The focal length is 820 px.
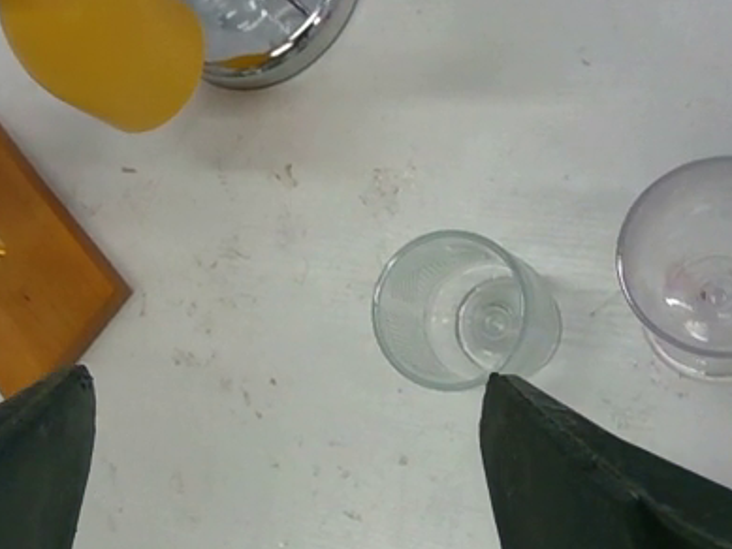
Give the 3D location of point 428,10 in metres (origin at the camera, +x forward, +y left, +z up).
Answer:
(0.490, -0.036, 0.157)

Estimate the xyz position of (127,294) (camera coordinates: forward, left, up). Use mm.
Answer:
(543, 162, -13)

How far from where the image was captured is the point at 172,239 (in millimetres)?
539

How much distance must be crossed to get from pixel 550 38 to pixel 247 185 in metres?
0.202

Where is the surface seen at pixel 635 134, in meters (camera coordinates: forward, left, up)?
(0.437, -0.139, 0.073)

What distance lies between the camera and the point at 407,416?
1.523ft

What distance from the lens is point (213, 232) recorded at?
1.729 feet

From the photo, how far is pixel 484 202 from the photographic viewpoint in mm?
463

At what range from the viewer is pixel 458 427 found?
45.3cm

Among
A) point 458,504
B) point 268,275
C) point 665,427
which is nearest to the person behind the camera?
point 665,427

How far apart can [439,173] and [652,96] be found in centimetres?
11.8

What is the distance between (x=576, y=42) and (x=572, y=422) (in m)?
0.377

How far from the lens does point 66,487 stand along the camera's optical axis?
0.128m

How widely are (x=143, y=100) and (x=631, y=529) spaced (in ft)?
1.296

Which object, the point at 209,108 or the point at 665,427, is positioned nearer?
the point at 665,427

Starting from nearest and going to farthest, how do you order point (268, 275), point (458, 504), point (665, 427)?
point (665, 427) → point (458, 504) → point (268, 275)

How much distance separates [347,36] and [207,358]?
0.220m

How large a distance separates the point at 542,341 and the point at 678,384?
0.077 m

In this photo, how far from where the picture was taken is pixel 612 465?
0.100 m

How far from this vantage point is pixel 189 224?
0.535m

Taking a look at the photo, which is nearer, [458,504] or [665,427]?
[665,427]

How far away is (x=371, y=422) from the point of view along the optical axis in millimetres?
472

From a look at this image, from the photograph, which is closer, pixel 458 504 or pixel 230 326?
pixel 458 504
